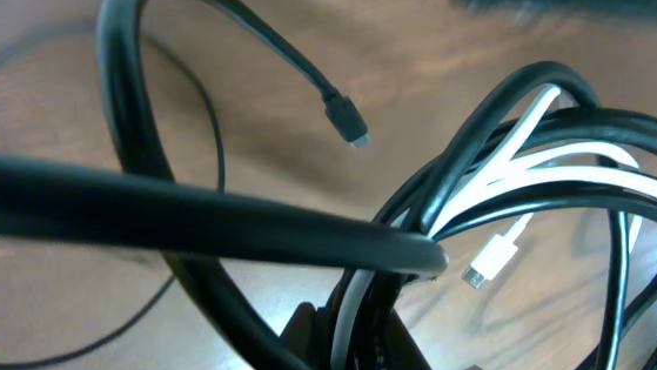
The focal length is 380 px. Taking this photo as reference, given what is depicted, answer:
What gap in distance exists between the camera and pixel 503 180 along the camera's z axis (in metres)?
0.09

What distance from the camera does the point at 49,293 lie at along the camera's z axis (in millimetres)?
287

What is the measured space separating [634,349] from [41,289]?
0.55 metres

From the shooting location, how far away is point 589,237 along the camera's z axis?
383mm

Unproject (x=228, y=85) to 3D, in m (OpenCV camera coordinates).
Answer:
(-0.084, -0.085, 0.330)

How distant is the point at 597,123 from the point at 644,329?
1.379 feet

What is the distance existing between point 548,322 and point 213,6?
43.0cm

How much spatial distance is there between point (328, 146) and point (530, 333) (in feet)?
0.87

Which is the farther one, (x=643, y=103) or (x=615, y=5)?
(x=643, y=103)

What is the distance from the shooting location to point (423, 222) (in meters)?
0.08

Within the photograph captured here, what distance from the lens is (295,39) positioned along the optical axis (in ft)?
1.14

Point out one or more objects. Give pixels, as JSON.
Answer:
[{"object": "white plug", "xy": [493, 261]}]

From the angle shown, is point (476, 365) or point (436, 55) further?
point (436, 55)

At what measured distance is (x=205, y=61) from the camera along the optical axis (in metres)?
0.33

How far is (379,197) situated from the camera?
34.4cm

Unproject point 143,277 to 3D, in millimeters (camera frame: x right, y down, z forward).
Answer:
(-142, 72, 300)

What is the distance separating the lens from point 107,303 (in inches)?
11.53
